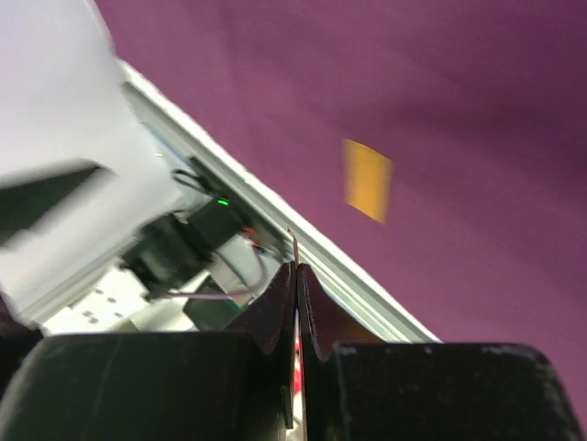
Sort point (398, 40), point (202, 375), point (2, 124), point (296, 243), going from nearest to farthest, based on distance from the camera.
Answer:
point (202, 375)
point (398, 40)
point (296, 243)
point (2, 124)

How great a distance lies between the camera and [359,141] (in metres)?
0.196

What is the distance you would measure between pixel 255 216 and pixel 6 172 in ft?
1.301

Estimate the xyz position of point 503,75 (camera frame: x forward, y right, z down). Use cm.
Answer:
(11.5, 6.6, -4.9)

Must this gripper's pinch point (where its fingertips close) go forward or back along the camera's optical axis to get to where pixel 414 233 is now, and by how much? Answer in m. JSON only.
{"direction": "forward", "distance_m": 0.063}

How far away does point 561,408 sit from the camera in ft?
0.098

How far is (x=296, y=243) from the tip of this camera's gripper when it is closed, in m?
0.253

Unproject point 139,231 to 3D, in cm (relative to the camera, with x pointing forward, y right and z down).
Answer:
(42.5, -19.0, 0.6)

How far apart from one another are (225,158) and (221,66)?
0.156 metres

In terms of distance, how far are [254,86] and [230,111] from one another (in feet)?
0.205

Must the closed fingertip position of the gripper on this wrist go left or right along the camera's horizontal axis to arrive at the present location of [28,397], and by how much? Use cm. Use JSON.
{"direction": "left", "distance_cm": 2.2}

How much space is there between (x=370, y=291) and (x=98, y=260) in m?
0.651

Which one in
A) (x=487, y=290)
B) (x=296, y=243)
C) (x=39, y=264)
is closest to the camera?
(x=487, y=290)

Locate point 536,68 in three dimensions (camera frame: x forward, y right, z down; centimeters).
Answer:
(10.7, 7.1, -4.7)

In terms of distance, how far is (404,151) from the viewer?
17.4 centimetres

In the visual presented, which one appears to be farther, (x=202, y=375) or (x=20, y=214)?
(x=20, y=214)

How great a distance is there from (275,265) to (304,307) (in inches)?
17.60

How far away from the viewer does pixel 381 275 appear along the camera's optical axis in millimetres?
283

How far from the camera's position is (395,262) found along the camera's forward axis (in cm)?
25.2

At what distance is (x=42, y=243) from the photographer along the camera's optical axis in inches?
25.33

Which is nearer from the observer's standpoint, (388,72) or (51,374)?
(51,374)

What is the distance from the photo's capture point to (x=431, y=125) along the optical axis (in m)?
0.151

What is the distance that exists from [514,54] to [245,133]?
230mm

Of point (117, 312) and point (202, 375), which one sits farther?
point (117, 312)

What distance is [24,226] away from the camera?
174mm

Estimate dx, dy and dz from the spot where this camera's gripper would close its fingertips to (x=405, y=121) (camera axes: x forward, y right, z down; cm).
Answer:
(1.2, 4.8, -6.5)

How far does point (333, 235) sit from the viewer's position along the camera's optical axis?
30.5cm
